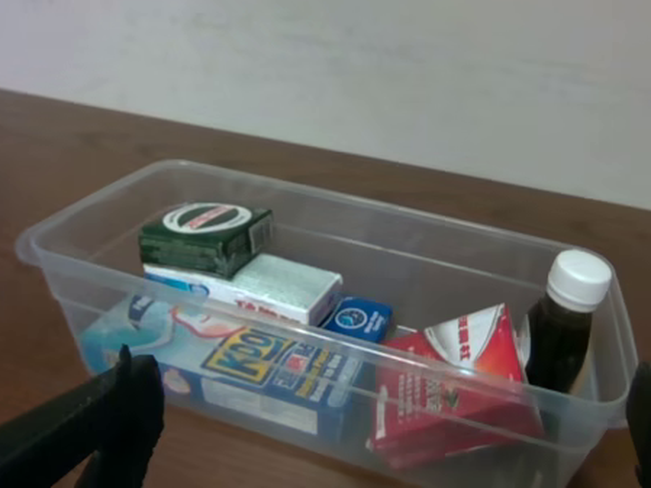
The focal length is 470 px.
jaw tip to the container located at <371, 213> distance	22.4 centimeters
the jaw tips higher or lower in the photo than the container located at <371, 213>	lower
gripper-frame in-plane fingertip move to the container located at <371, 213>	1.6 centimeters left, then 5.2 centimeters down
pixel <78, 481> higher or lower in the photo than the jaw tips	lower
